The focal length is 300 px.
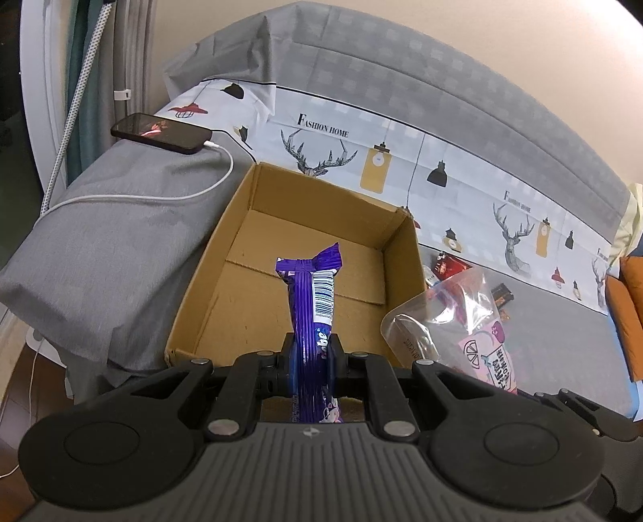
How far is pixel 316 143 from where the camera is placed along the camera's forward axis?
27.05 inches

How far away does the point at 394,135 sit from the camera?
677 millimetres

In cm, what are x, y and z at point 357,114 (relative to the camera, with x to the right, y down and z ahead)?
(10.6, -37.5, 65.6)

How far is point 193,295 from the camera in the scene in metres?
0.299

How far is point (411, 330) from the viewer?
17.6 cm

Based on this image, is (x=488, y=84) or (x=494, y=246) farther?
(x=494, y=246)

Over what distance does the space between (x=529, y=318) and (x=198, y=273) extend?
0.749 meters

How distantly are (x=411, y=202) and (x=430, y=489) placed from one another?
75.2 centimetres

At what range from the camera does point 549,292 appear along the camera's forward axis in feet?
2.364

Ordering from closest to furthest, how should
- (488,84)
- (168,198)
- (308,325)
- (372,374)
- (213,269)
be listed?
(372,374), (308,325), (168,198), (213,269), (488,84)

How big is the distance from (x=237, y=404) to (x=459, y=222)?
799 millimetres

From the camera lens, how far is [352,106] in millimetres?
647

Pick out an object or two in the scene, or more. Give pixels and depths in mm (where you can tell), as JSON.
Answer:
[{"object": "patterned duvet", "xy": [402, 100], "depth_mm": 633}, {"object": "candy bag", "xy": [462, 321], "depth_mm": 174}, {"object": "phone", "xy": [161, 133], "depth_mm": 376}, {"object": "purple snack packet", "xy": [312, 305], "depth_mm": 144}, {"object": "grey pillow", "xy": [101, 249], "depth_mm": 247}, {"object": "open cardboard box", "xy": [281, 257]}]

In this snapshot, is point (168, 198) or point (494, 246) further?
point (494, 246)

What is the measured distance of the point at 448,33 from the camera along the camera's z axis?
1.918 feet

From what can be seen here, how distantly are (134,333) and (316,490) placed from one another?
0.280m

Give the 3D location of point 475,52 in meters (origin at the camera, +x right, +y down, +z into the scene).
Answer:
(0.469, -0.627, 0.603)

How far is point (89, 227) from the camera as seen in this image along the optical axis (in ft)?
0.815
